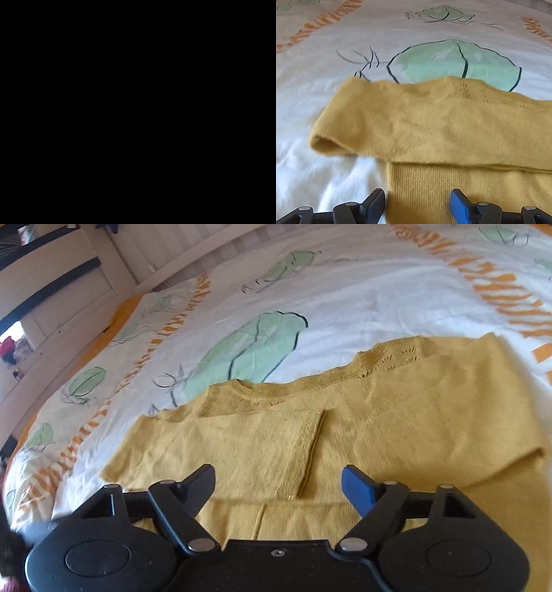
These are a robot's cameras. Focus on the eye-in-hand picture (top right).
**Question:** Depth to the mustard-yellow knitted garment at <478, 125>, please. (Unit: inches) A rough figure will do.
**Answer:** Depth: 8in.

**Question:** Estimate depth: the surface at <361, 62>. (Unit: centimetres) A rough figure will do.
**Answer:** Roughly 36cm from the viewpoint.

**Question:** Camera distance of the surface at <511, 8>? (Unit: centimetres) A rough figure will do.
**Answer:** 95cm.

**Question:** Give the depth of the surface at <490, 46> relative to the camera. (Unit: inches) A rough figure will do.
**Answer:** Roughly 19in from the viewpoint.

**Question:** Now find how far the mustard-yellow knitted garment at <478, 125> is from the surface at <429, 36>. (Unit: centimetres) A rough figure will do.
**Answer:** Roughly 37cm.

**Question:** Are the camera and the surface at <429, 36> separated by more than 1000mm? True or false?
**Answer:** False.

